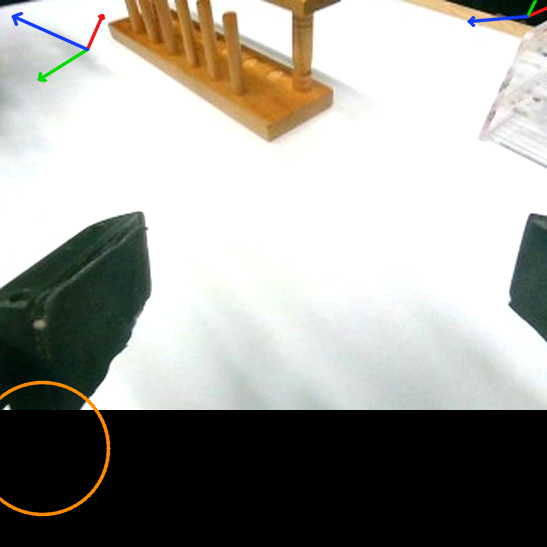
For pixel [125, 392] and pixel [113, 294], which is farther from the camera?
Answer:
Given pixel [125, 392] and pixel [113, 294], the farther one from the lens is pixel [125, 392].
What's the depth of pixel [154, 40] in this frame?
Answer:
The estimated depth of pixel [154, 40] from the camera is 33.6 centimeters.
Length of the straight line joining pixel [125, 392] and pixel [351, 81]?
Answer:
The straight-line distance between pixel [125, 392] and pixel [351, 81] is 27.8 centimeters.
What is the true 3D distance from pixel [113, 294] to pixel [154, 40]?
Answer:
Taking depth into account, pixel [113, 294] and pixel [154, 40] are 32.0 centimeters apart.
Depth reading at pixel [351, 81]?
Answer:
The photo places pixel [351, 81] at a depth of 31.9 centimeters.
